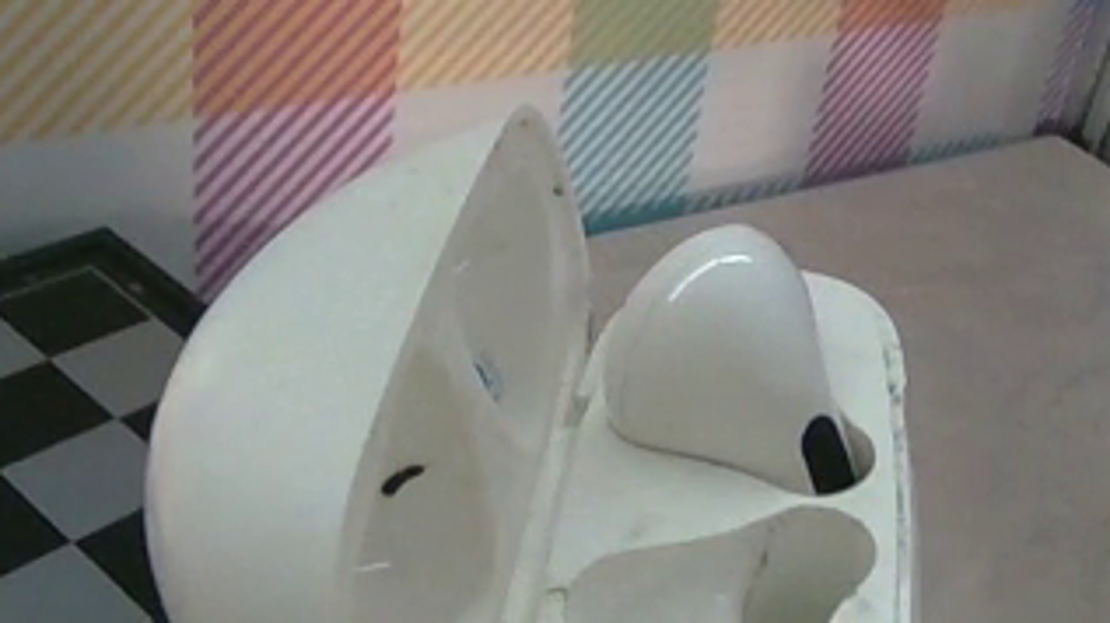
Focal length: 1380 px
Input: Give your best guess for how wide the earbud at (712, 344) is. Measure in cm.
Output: 1.3 centimeters
